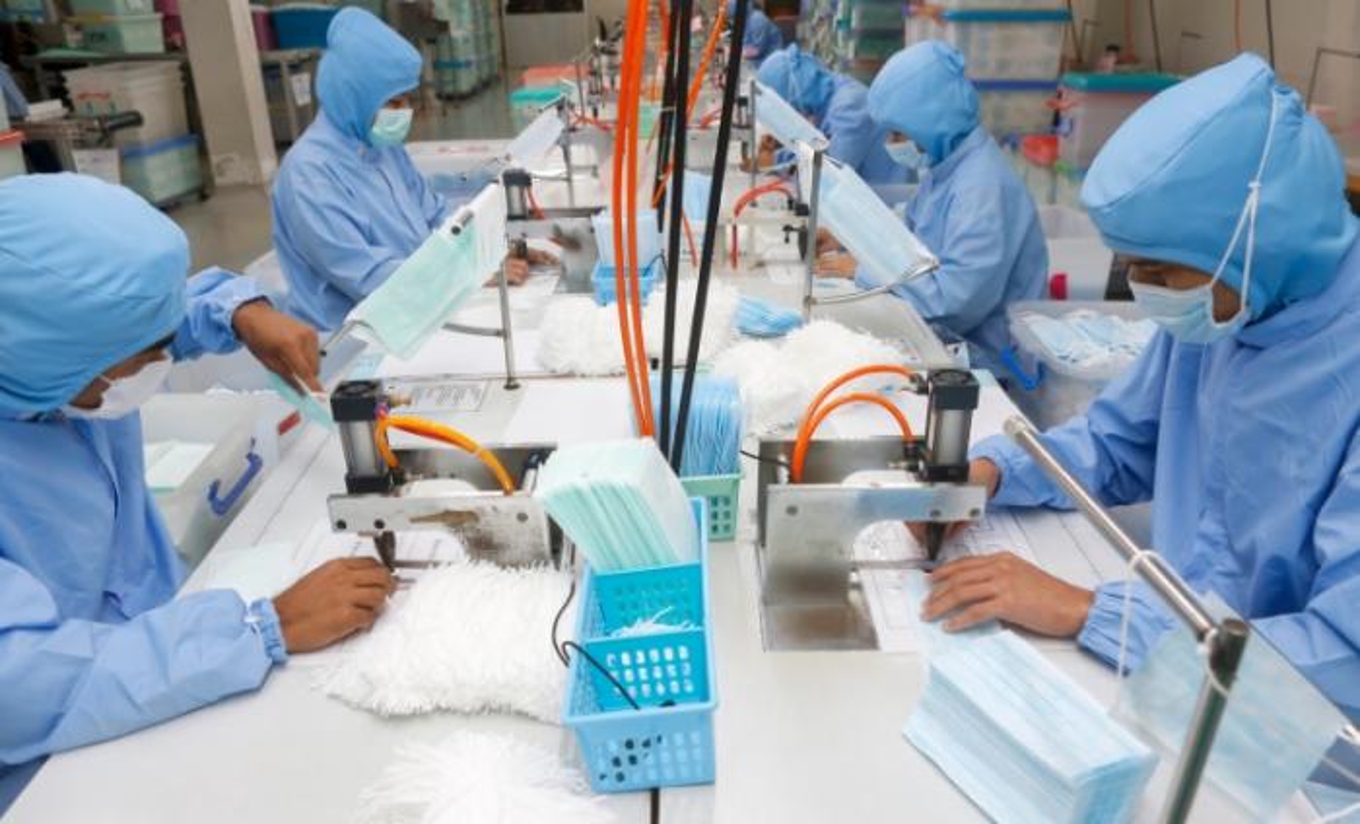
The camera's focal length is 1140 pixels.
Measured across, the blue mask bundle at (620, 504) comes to 154 mm.
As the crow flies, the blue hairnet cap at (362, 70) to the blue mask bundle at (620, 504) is 1602 mm.
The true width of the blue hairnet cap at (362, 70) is 241 mm.
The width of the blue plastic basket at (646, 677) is 126 mm.
